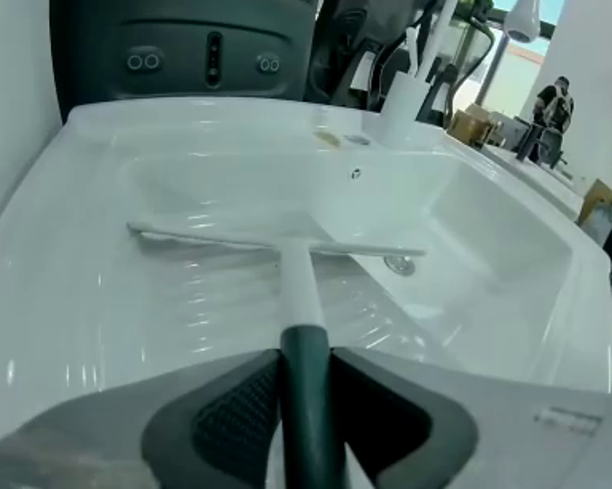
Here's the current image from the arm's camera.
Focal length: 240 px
(1) How far back from the lens is the surface at 475,144? In mm, please.
Solution: 3618 mm
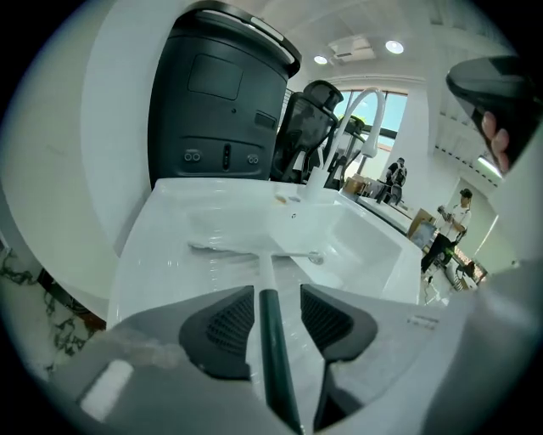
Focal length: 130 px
(2) How far back from the lens is the surface at 205,135? In mm, please.
Solution: 315 mm
